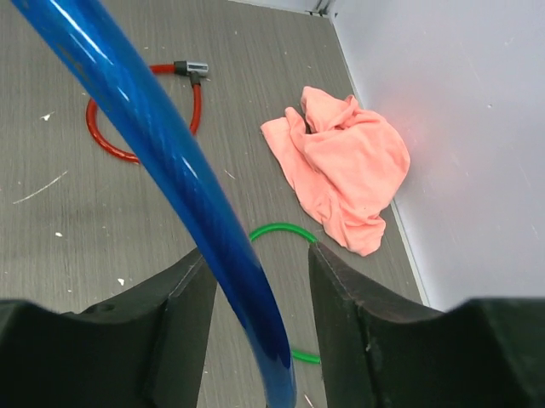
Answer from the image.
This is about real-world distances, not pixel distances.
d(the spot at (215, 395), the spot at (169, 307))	44.1 centimeters
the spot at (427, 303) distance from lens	63.0 centimeters
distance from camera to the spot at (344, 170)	58.8 centimeters
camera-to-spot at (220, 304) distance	49.7 centimeters
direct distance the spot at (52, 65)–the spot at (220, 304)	47.3 centimeters
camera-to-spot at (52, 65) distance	54.0 centimeters
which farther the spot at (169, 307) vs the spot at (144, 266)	the spot at (144, 266)
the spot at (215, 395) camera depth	45.1 centimeters
